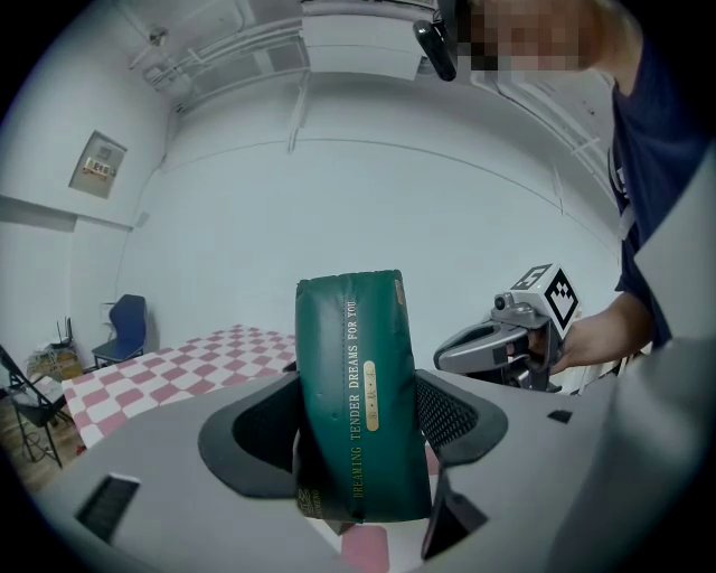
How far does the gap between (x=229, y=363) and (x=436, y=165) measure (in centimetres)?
166.5

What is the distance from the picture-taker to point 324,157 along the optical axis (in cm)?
100.1

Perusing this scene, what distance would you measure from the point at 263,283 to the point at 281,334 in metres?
0.345

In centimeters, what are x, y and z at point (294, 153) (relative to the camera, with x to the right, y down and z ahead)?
(-45.7, -97.5, 100.1)

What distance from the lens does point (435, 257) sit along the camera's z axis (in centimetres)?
100.2

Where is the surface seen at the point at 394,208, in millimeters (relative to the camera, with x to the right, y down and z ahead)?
(234, -499, 1001)

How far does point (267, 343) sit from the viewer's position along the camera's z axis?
0.826m

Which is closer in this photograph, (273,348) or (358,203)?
(273,348)

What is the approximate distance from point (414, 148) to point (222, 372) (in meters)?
1.684

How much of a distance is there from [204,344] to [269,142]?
147.1 centimetres

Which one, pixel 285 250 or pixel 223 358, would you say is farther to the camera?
pixel 285 250

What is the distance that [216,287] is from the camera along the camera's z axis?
1014 mm

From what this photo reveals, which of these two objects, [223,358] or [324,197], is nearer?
[223,358]

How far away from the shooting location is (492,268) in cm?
100.0

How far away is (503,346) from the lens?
0.139 metres

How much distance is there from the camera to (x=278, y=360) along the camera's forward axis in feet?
2.134

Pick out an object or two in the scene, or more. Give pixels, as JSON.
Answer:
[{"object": "packet", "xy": [361, 404]}]

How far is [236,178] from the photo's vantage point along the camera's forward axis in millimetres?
1007
